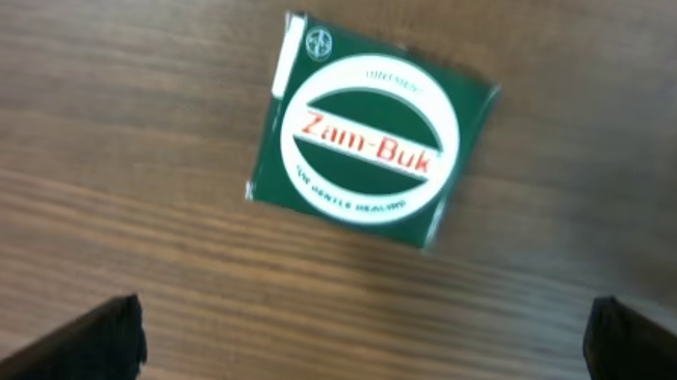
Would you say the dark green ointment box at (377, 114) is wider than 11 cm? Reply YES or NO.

NO

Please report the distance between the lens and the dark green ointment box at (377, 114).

It's about 0.152 m away.

